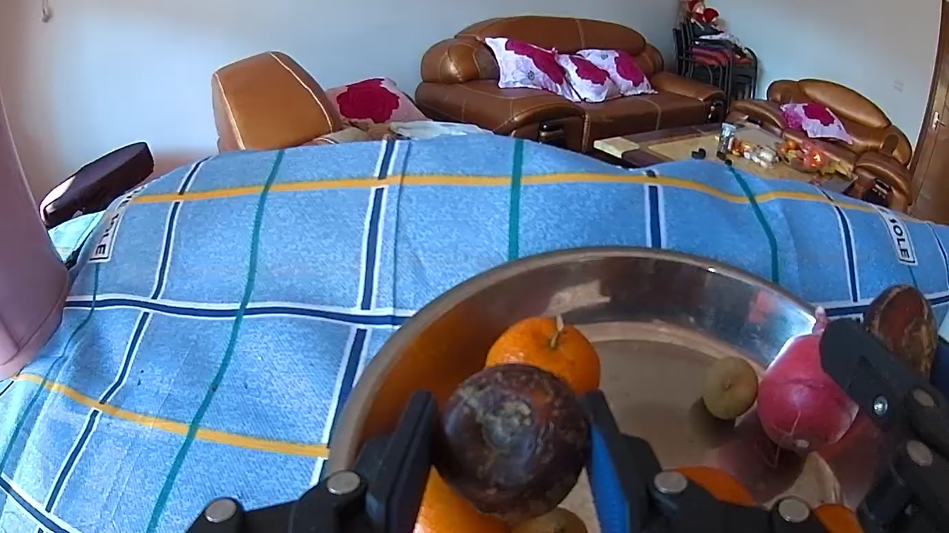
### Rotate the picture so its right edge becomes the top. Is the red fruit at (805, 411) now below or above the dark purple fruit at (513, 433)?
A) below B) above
B

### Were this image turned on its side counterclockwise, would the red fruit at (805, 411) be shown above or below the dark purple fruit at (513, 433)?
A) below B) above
B

